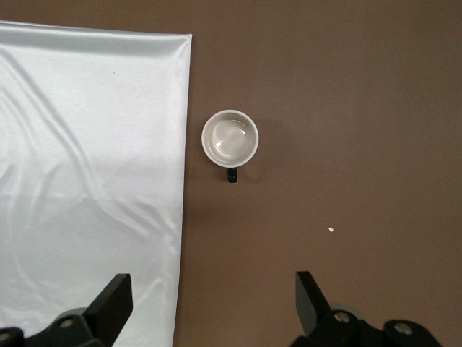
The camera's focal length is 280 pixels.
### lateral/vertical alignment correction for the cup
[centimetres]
Translate 0.9 centimetres right and 9.5 centimetres up.

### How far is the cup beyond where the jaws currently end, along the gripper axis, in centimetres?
Around 39.4 centimetres to go.

